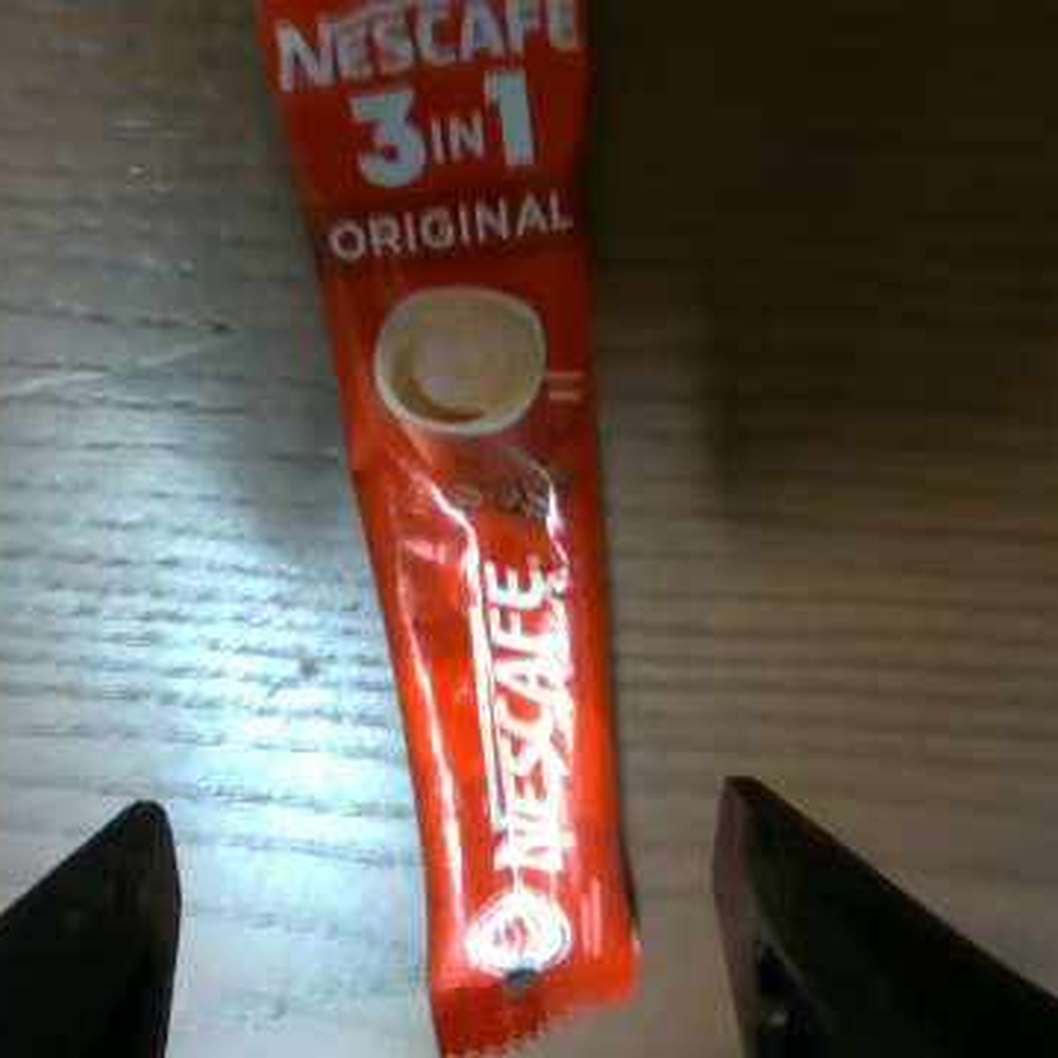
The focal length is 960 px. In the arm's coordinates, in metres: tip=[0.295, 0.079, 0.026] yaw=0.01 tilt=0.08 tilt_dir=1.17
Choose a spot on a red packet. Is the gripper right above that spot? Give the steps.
Red packet: pixel (427, 86)
Spot straight below the gripper: (416, 715)
Error right in the picture ≈ 0.001 m
Error up in the picture ≈ 0.074 m
Picture right, in the arm's axes = (cos(yaw), sin(yaw)) = (cos(0.01), sin(0.01)) = (1.000, 0.010)
Picture up, in the arm's axes = (-sin(yaw), cos(yaw)) = (-0.010, 1.000)
Move = error right × picture right + error up × picture up = 0.001 × (1.000, 0.010) + 0.074 × (-0.010, 1.000) = (0.000, 0.074) m
Target = tip + move = (0.295, 0.079) + (0.000, 0.074) = (0.295, 0.153) m
Length of the move = √(0.000² + 0.074²) = 0.074 m
Lined up (within 0.02 m)? 0.074 ≥ 0.02, so no
